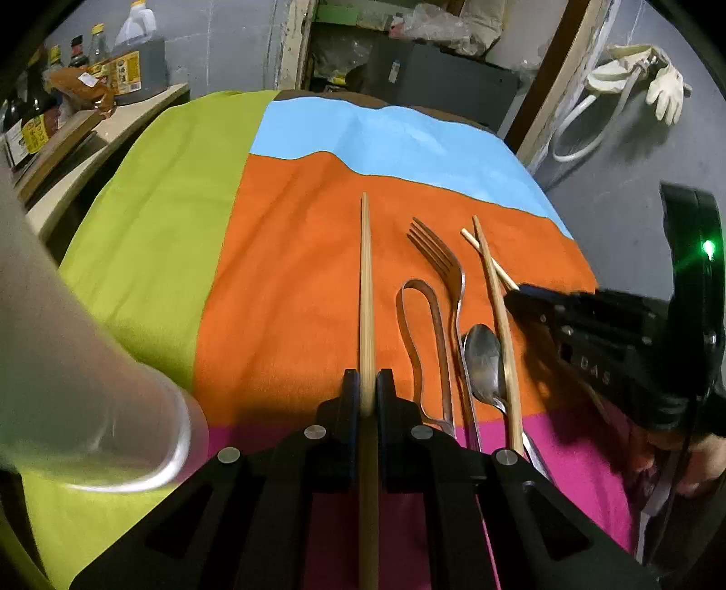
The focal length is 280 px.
Give me the range from the camera to point (272, 102). Answer in cm. Tell me briefly.
Somewhere near 25.7 cm.
Which of point (291, 74) and point (542, 121) is the camera farther from? Tell me briefly.
Point (542, 121).
How far does the camera sit from point (285, 335), in cm? Answer in a sentence.
That's 13.1 cm.
How far into the scene is point (222, 263), counting from the camera, in cm? Answer in a sentence.
I'd estimate 14.4 cm.
